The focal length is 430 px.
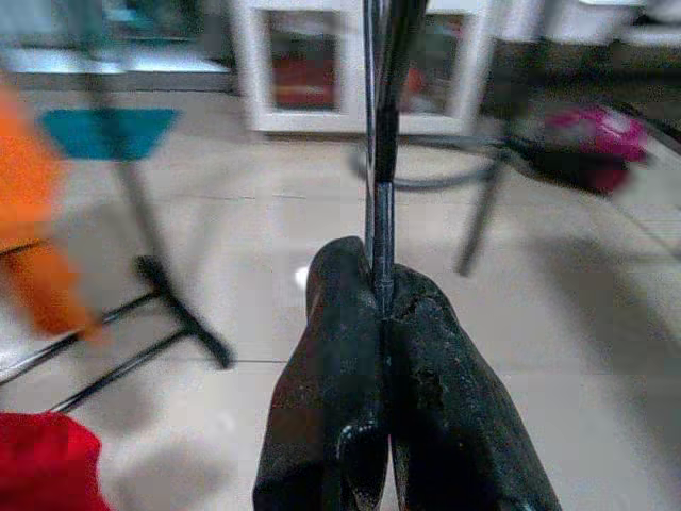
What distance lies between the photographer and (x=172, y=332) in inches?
34.55

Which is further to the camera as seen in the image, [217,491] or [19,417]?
[217,491]

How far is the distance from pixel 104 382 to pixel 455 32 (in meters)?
1.120

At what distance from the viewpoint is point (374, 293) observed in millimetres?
79

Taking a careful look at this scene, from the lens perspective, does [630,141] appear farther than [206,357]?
Yes

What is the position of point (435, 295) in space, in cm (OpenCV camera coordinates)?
(1.8, 0.8, 7.8)

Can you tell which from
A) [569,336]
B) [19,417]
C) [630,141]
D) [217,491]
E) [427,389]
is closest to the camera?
[427,389]

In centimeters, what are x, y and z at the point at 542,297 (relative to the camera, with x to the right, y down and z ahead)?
(45.3, 10.3, 95.3)

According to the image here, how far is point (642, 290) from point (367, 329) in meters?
1.136

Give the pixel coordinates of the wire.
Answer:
(381, 160)

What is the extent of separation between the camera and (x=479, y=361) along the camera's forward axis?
6.5 cm

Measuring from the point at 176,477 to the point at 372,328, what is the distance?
0.772 meters

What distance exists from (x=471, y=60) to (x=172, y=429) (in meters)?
1.090

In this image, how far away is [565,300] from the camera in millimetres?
949

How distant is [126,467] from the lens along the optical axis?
0.705 metres

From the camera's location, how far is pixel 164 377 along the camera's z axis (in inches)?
32.10

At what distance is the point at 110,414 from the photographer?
0.763m

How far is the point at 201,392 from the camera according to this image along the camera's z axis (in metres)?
0.798
